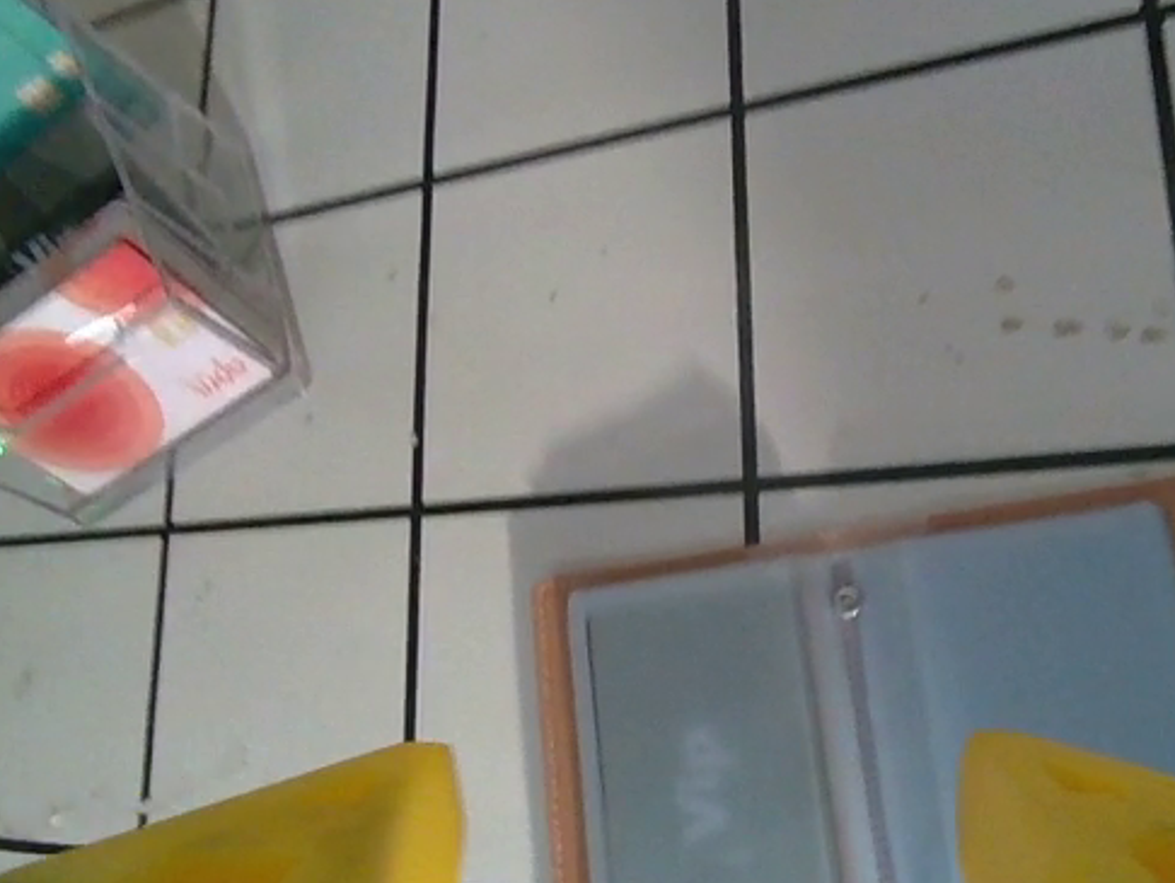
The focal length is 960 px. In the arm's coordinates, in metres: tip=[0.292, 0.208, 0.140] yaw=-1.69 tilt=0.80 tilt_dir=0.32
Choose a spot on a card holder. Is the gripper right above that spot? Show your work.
Card holder: at (1048, 659)
Going straight down, the gripper lands at: (934, 724)
Offset right in the picture ≈ 0.024 m
Offset up in the picture ≈ 0.013 m
Picture right, in the arm's axes = (cos(yaw), sin(yaw)) = (cos(-1.69), sin(-1.69)) = (-0.119, -0.993)
Picture up, in the arm's axes = (-sin(yaw), cos(yaw)) = (0.993, -0.119)
Move = offset right × picture right + offset up × picture up = 0.024 × (-0.119, -0.993) + 0.013 × (0.993, -0.119) = (0.010, -0.025) m
Goal = tip + move = (0.292, 0.208) + (0.010, -0.025) = (0.302, 0.183) m
Length of the move = √(0.010² + (-0.025)²) = 0.027 m
Lined up (within 0.02 m)? 0.027 ≥ 0.02, so no
